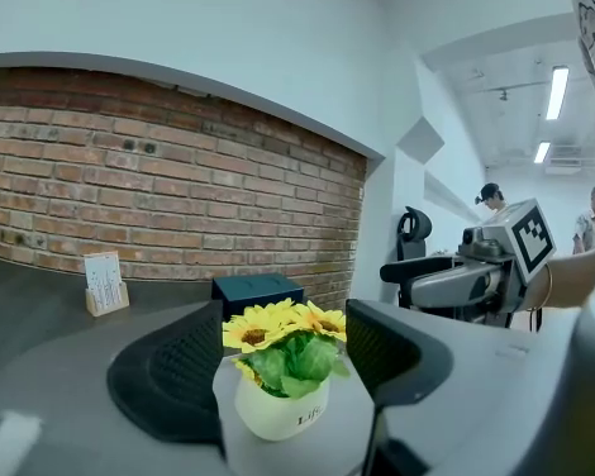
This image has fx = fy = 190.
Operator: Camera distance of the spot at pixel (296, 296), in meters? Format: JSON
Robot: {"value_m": 0.58}
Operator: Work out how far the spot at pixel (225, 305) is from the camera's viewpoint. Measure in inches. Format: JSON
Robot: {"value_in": 18}
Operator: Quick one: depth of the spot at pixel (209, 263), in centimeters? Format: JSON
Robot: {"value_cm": 66}
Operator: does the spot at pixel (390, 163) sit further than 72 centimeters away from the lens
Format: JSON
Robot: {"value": true}
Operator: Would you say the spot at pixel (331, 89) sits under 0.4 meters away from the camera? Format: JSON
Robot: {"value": false}
